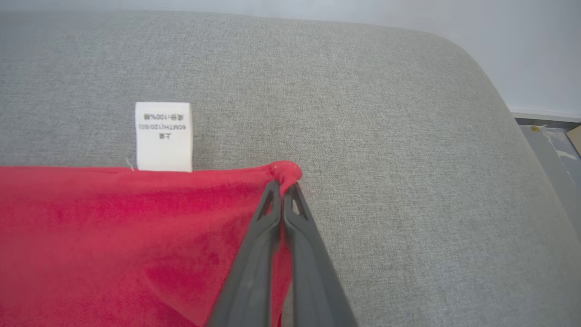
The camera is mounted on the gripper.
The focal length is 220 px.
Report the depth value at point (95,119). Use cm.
About 14.6 centimetres.
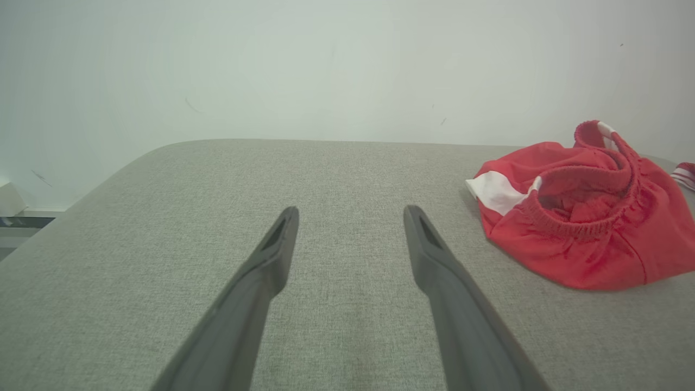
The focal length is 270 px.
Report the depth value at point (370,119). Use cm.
About 61.3 centimetres.
